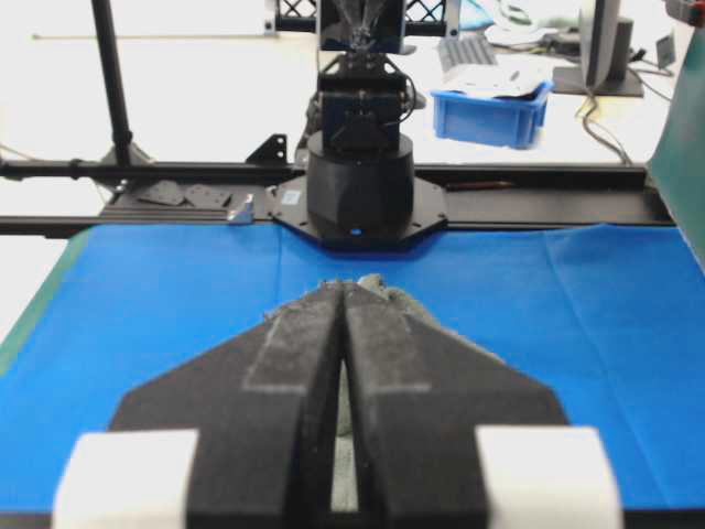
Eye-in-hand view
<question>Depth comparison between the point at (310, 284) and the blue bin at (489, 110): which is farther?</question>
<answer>the blue bin at (489, 110)</answer>
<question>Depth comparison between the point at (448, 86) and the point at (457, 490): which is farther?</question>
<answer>the point at (448, 86)</answer>
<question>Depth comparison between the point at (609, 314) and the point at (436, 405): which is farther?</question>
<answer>the point at (609, 314)</answer>
